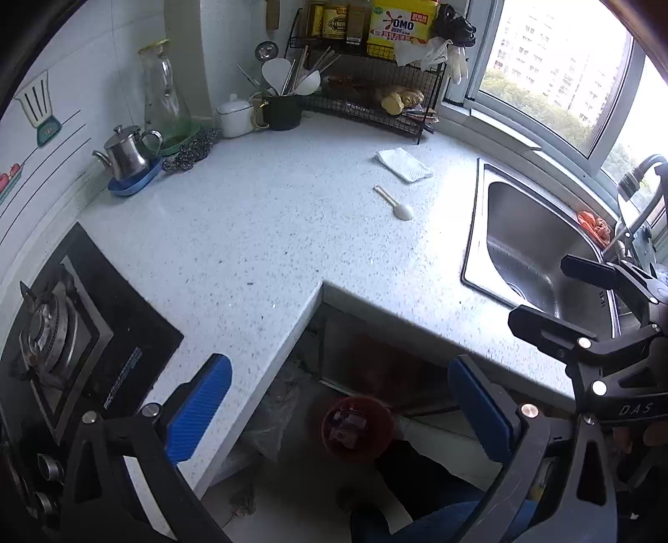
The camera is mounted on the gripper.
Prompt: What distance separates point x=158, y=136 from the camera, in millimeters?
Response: 323mm.

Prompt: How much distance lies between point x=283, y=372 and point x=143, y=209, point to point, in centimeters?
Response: 57.2cm.

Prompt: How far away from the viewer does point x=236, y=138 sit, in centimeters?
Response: 47.4cm.

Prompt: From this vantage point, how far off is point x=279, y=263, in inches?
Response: 12.0in.

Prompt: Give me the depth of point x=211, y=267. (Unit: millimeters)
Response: 295mm.

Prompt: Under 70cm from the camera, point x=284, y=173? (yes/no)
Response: Yes.

